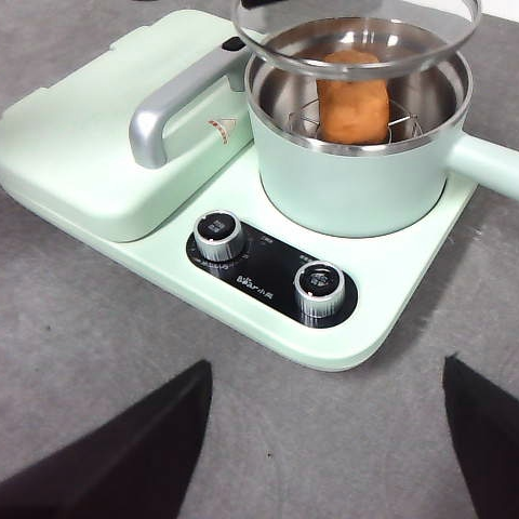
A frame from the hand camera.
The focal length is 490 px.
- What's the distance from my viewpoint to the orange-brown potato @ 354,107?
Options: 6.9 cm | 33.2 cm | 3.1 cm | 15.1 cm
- 33.2 cm
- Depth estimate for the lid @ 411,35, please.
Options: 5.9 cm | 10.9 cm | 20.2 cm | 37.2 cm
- 37.2 cm
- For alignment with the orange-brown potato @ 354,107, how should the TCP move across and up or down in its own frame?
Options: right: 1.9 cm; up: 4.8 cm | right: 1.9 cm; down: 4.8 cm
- right: 1.9 cm; up: 4.8 cm
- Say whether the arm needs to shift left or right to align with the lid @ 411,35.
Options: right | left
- right
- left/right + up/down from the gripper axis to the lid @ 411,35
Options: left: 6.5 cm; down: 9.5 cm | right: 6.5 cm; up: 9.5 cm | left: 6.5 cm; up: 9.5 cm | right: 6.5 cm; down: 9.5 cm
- right: 6.5 cm; up: 9.5 cm
